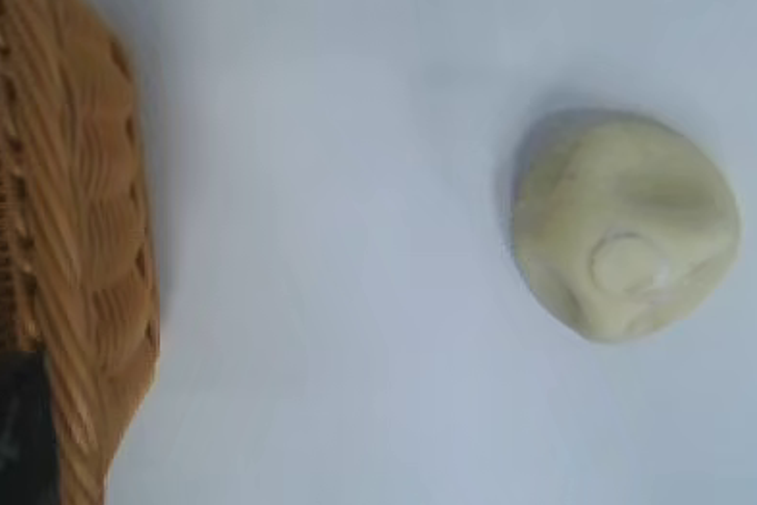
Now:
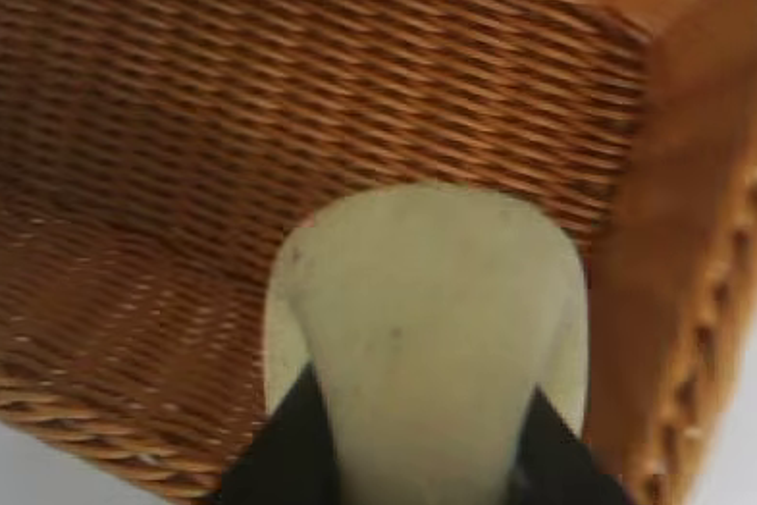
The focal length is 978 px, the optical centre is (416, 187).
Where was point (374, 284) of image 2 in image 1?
out of view
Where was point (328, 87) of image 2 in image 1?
out of view
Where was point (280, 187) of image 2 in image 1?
out of view
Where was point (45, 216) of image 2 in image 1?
out of view
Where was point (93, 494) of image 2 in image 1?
out of view
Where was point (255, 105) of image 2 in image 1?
out of view
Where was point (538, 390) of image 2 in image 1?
on the gripper
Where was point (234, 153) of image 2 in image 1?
out of view
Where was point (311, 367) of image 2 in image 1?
on the gripper
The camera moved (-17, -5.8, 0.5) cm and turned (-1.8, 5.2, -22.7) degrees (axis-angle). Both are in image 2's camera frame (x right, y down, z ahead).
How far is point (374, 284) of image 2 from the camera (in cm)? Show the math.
In image 1: out of view, so can't triangulate
Depth: about 10.6 cm
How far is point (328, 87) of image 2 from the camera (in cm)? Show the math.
In image 1: out of view, so can't triangulate
Depth: about 31.1 cm
